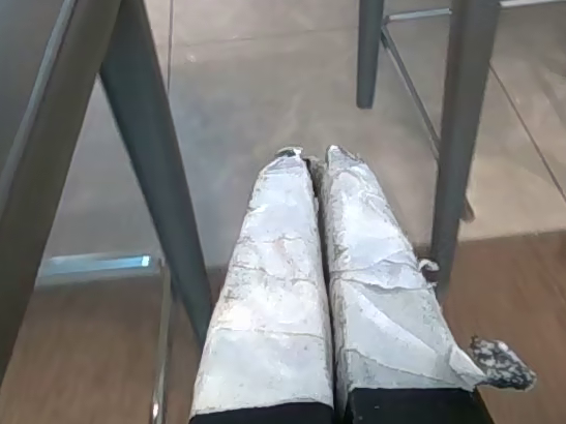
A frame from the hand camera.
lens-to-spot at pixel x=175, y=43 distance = 1.41 metres
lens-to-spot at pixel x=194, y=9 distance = 1.50 metres
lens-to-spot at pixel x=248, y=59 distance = 1.35 metres
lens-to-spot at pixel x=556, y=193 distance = 1.05 metres
